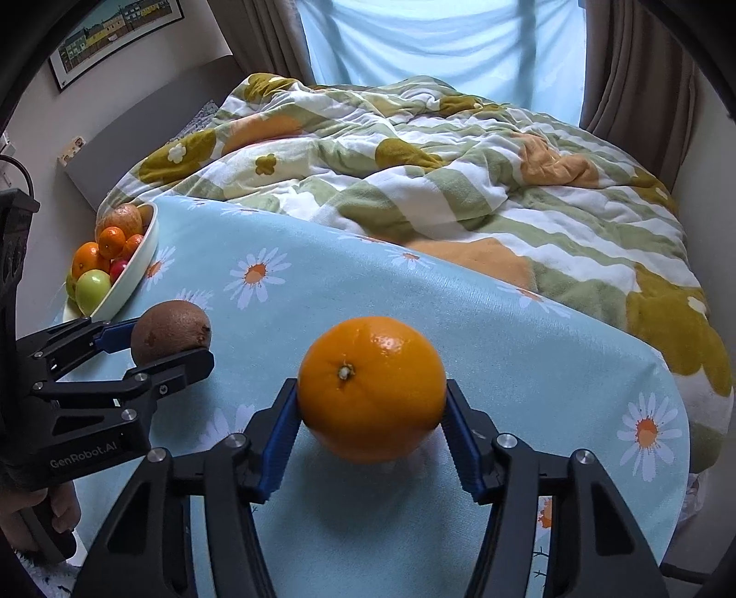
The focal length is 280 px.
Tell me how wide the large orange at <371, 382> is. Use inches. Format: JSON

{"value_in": 2.1}

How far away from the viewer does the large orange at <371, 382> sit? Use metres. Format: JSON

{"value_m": 0.087}

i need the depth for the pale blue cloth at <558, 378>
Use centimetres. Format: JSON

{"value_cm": 12.7}

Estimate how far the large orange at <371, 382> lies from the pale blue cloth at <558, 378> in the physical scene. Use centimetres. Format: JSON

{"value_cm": 11.1}

